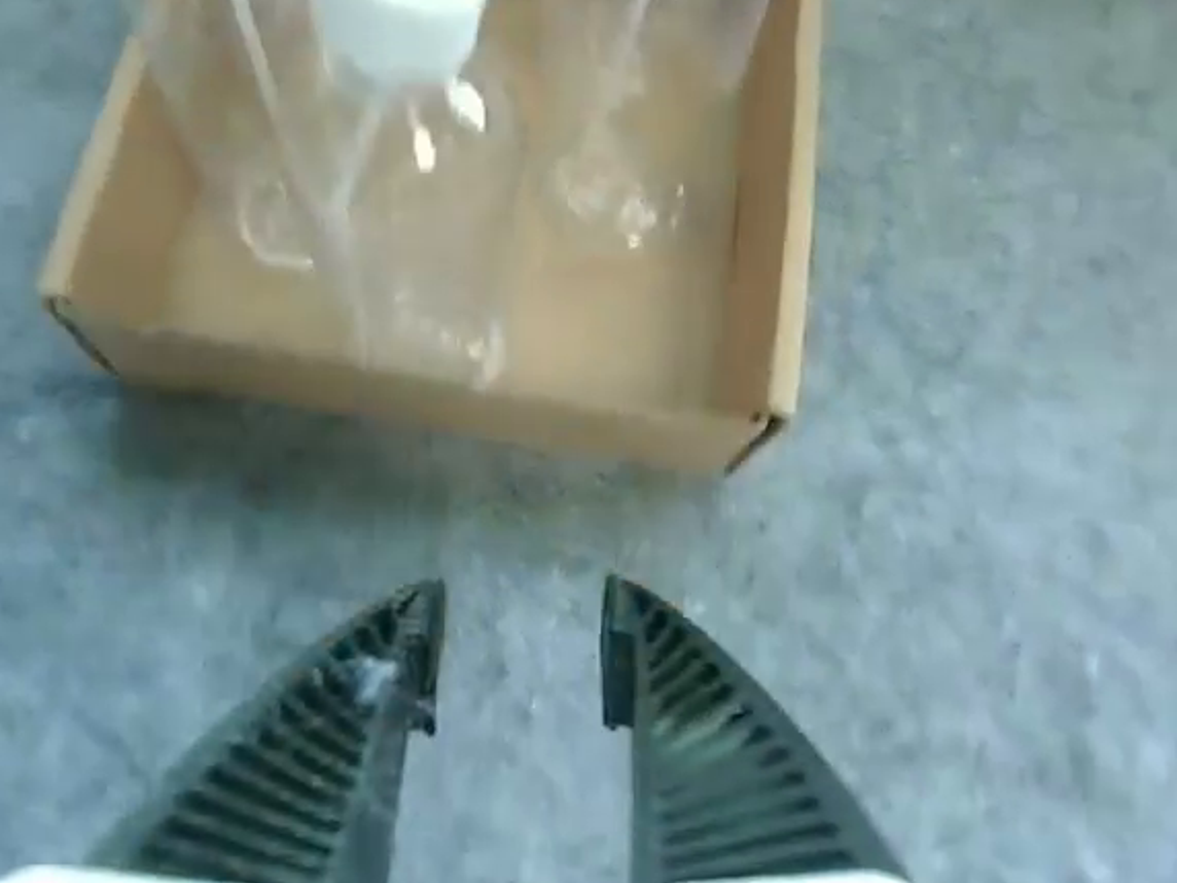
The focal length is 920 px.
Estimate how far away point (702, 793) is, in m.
0.089
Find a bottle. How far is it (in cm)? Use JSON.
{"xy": [653, 95], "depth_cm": 26.1}
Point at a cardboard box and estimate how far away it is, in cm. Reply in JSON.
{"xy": [667, 365], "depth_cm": 23.2}
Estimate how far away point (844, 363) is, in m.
0.236
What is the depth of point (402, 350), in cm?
22.8
